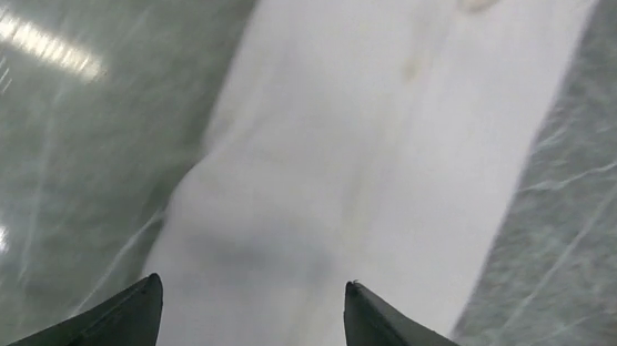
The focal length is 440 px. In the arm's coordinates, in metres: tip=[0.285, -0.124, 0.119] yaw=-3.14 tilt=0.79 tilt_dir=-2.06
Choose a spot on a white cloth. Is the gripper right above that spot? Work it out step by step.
White cloth: at (380, 113)
Going straight down, the gripper lands at: (179, 235)
Gap right in the picture ~ 0.126 m
Gap up in the picture ~ 0.070 m
Picture right, in the arm's axes = (cos(yaw), sin(yaw)) = (cos(-3.14), sin(-3.14)) = (-1.000, -0.002)
Picture up, in the arm's axes = (-sin(yaw), cos(yaw)) = (0.002, -1.000)
Move = gap right * picture right + gap up * picture up = 0.126 * (-1.000, -0.002) + 0.070 * (0.002, -1.000) = (-0.126, -0.070) m
Target = tip + move = (0.285, -0.124) + (-0.126, -0.070) = (0.159, -0.194) m
Distance to move = sqrt((-0.126)**2 + (-0.070)**2) = 0.144 m
Lined up (within 0.02 m)? 0.144 >= 0.02, so no
